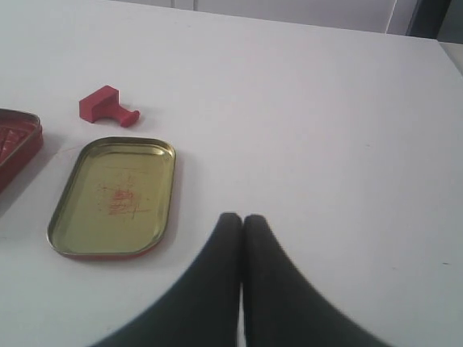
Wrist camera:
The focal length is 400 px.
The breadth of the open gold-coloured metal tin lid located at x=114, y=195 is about 9.2 cm.
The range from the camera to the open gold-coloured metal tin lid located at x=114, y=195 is 34.6 cm.
